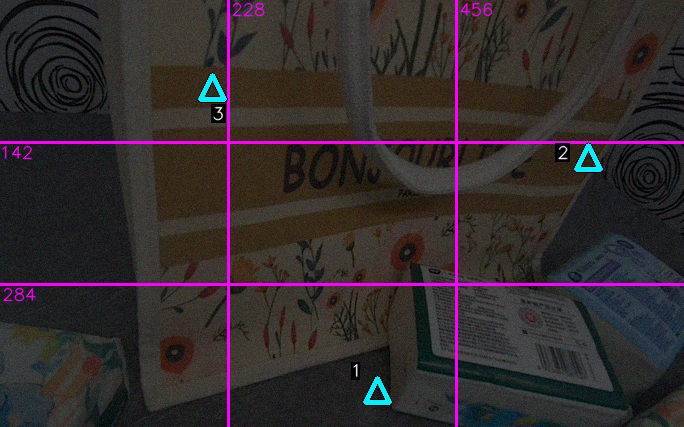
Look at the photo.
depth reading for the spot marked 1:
30.7 centimetres
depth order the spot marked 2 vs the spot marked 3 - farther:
the spot marked 2
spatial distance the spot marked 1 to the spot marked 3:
21.5 centimetres
